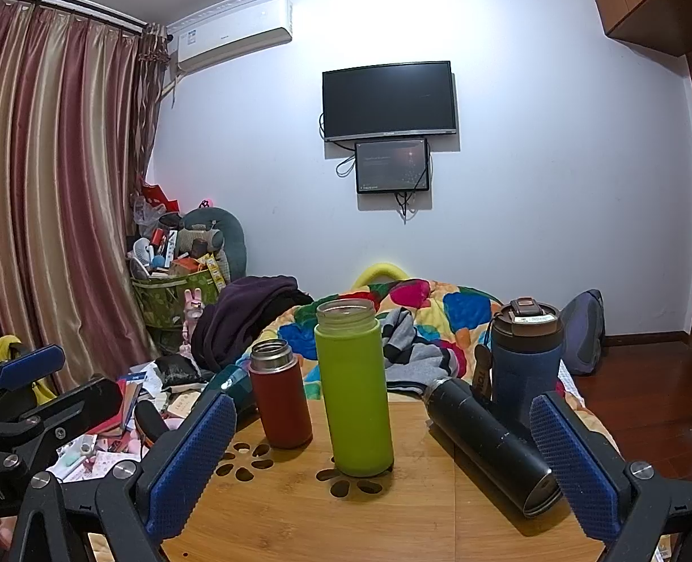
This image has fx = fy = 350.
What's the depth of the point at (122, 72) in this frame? 173.1 centimeters
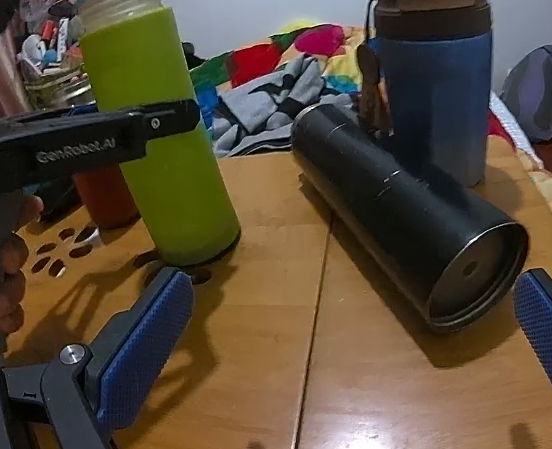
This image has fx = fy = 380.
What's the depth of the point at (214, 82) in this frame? 89.0 centimeters
